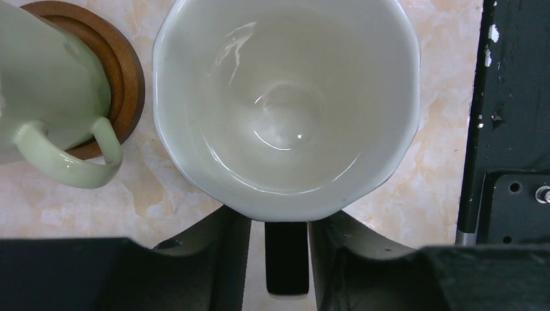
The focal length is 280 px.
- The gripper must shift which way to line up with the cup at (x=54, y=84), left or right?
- Left, as far as I can tell.
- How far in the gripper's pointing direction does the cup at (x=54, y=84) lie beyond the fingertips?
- Roughly 3.5 cm ahead of the tips.
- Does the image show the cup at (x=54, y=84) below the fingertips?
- No.
